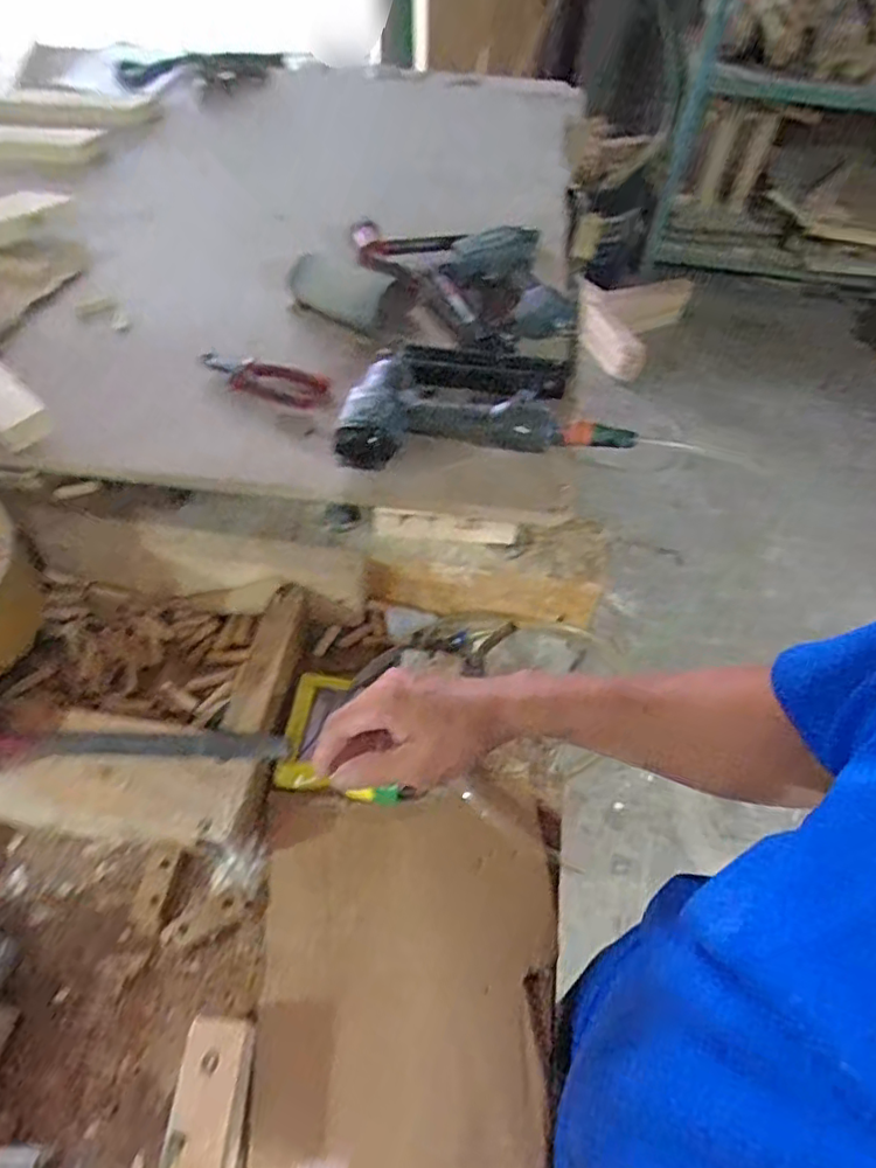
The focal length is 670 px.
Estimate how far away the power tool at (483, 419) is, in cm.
75.6
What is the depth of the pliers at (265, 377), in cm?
82.2
